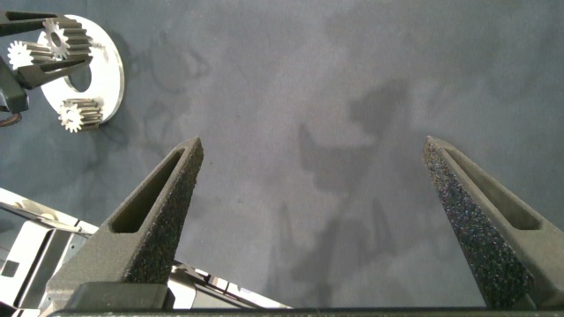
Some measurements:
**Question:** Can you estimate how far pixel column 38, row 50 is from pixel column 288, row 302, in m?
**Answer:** about 0.451 m

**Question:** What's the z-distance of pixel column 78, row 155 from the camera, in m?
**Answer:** about 0.414 m

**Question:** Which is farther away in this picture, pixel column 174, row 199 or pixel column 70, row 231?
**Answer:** pixel column 70, row 231

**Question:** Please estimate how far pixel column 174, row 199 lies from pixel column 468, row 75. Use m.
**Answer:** about 0.275 m

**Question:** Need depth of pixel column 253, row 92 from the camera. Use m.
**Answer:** about 0.319 m

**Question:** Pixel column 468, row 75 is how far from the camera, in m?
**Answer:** about 0.258 m

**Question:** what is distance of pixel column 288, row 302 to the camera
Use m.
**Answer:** about 0.366 m

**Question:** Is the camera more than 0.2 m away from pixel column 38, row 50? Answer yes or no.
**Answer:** yes

